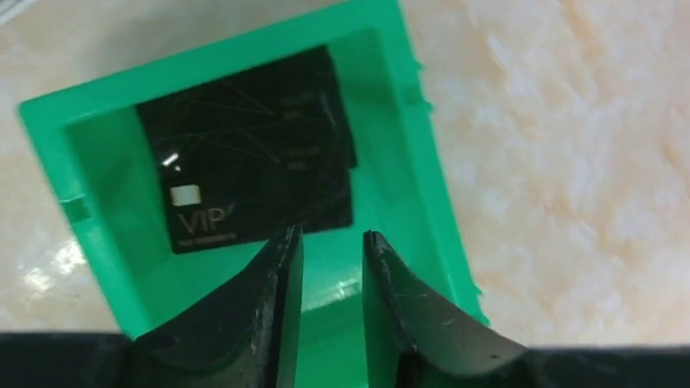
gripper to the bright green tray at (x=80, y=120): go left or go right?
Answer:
Should be left.
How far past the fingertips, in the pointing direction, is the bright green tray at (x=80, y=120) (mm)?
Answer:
About 32 millimeters along the axis.
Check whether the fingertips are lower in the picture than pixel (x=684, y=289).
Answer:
No.
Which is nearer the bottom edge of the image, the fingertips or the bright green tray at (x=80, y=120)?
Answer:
The fingertips are closer to the bottom edge than the bright green tray at (x=80, y=120).
